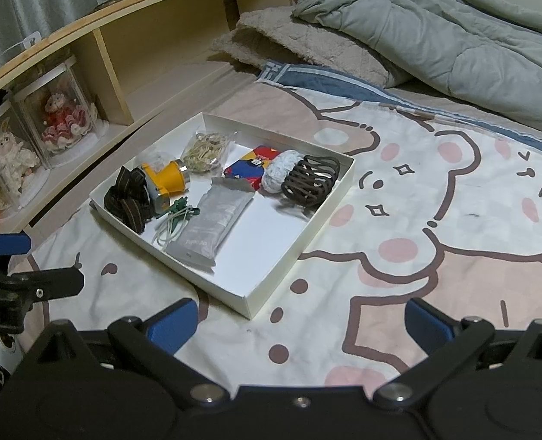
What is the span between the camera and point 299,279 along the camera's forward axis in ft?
1.22

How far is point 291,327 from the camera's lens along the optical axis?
0.33 metres

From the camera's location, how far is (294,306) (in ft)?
1.14

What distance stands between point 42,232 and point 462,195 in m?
0.74

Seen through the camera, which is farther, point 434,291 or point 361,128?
point 361,128

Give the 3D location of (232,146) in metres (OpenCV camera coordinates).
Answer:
(-0.071, -0.132, 0.570)

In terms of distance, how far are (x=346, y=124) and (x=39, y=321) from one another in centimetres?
61.7

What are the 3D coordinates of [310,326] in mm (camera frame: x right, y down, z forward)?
(41, 113, 326)

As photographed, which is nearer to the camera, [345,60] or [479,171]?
[479,171]

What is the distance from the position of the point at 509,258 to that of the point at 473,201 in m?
0.11

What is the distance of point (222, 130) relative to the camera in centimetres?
58.1

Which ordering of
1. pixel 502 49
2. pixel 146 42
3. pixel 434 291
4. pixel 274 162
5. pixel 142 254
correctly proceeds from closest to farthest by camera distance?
1. pixel 434 291
2. pixel 142 254
3. pixel 274 162
4. pixel 502 49
5. pixel 146 42

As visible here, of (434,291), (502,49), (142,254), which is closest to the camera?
(434,291)

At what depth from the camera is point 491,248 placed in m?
0.34

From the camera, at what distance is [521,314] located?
0.895 feet

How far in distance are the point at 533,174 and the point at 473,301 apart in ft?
0.92

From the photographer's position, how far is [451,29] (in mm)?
601

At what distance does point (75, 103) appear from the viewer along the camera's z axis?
63.1 centimetres

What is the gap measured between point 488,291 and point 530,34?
77.4 cm

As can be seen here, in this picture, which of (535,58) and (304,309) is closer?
(304,309)

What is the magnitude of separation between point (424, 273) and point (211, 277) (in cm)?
25.7

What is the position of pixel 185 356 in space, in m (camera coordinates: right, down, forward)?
(-0.093, 0.142, 0.308)

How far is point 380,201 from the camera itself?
0.45 m
